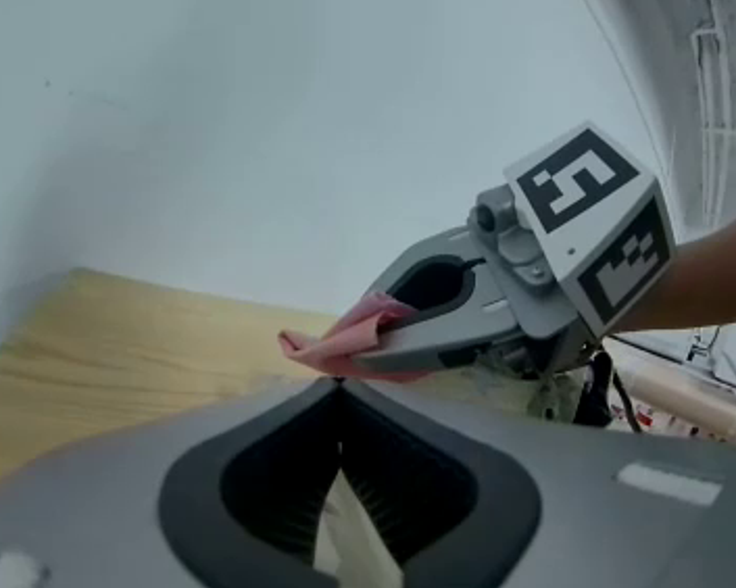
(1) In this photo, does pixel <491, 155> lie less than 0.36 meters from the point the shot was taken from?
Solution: No
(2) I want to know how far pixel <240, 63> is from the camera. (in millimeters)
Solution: 384 millimeters
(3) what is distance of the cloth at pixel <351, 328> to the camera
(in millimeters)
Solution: 192 millimeters
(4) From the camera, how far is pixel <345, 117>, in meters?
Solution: 0.513 meters
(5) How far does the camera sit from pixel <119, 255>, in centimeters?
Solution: 40.0 centimeters
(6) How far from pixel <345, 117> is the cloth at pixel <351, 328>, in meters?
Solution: 0.470 meters
